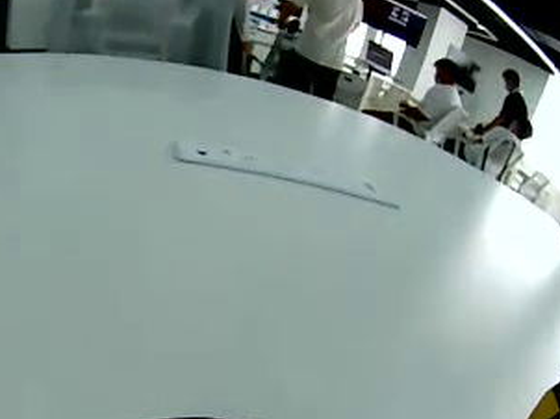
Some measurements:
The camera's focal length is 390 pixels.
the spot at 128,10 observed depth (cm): 84
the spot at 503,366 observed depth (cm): 27
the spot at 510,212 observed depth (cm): 71
